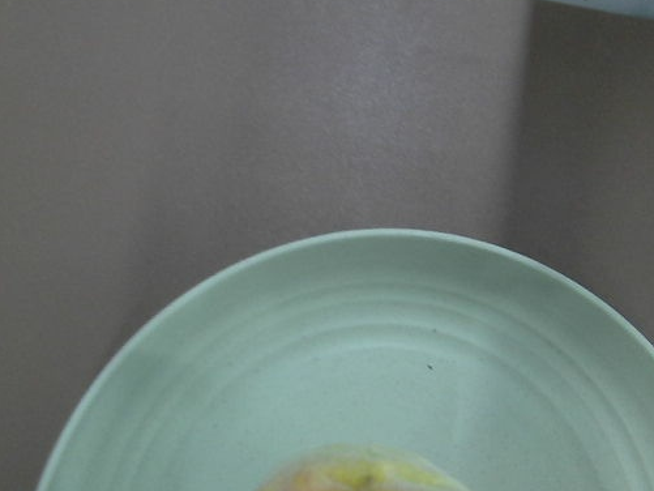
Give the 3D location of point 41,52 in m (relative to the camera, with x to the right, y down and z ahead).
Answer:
(-0.118, -0.079, 0.245)

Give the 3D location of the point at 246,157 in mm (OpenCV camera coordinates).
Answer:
(-33, -36, 243)

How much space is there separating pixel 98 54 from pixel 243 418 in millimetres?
158

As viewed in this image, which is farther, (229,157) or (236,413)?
(229,157)

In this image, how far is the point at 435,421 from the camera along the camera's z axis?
0.736ft

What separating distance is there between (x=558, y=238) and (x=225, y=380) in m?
0.14

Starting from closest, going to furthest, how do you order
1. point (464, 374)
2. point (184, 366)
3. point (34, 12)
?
point (184, 366)
point (464, 374)
point (34, 12)

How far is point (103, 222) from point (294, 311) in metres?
0.08

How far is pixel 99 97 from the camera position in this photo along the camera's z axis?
0.798ft

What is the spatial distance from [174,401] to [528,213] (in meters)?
0.16

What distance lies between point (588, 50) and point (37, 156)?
235mm

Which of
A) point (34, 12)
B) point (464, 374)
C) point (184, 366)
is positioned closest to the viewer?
point (184, 366)

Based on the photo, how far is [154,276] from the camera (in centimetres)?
23.1

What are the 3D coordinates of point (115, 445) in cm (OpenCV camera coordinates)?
(-7.0, 6.6, 19.7)

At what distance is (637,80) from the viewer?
26.3 cm

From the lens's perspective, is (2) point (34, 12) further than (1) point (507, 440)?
Yes

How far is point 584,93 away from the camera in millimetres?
260

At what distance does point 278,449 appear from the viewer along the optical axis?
0.22m

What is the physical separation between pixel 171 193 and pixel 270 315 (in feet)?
0.21

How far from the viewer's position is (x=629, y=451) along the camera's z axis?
21.8 centimetres

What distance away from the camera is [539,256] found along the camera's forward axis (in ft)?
0.80

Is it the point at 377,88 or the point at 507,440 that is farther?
the point at 377,88

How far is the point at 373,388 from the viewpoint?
0.23 meters
